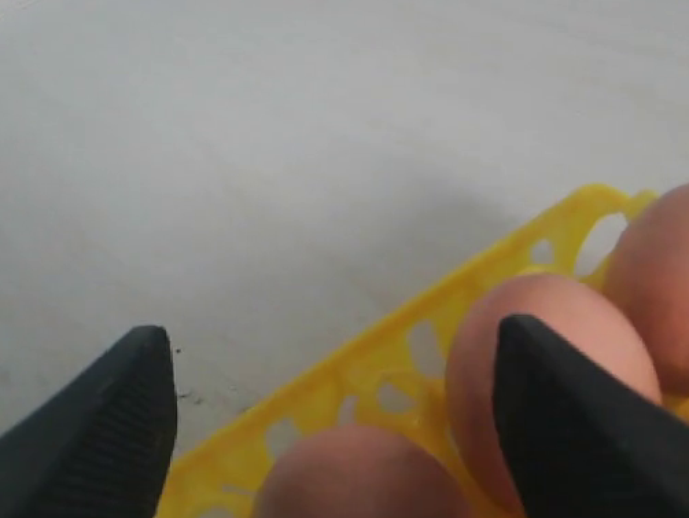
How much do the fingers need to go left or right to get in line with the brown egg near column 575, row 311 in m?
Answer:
right 0.048 m
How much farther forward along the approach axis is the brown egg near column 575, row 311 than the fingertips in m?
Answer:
~0.015 m
